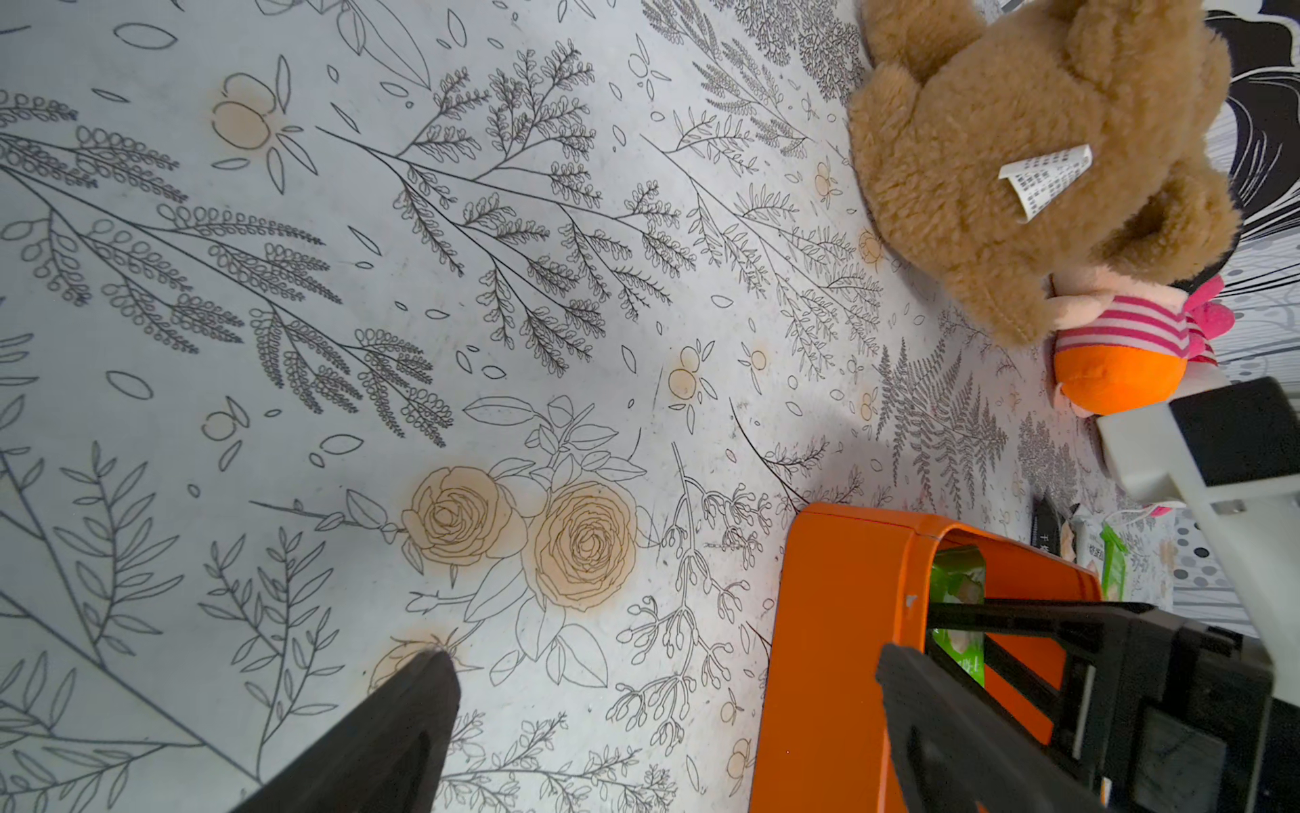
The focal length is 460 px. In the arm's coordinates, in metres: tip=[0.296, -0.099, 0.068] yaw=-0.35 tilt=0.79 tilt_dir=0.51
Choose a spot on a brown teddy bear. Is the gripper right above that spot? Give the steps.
Brown teddy bear: pixel (1108, 74)
Going straight down, the gripper lands at: (553, 596)
Gap right in the image ≈ 0.173 m
Gap up in the image ≈ 0.174 m
Image right, in the arm's axes = (cos(yaw), sin(yaw)) = (cos(-0.35), sin(-0.35)) = (0.939, -0.343)
Image up, in the arm's axes = (-sin(yaw), cos(yaw)) = (0.343, 0.939)
Move = gap right × image right + gap up × image up = 0.173 × (0.939, -0.343) + 0.174 × (0.343, 0.939) = (0.222, 0.104) m
Goal = tip + move = (0.296, -0.099) + (0.222, 0.104) = (0.518, 0.005) m
Length of the move = √(0.222² + 0.104²) = 0.245 m
Lined up (within 0.02 m)? 0.245 ≥ 0.02, so no
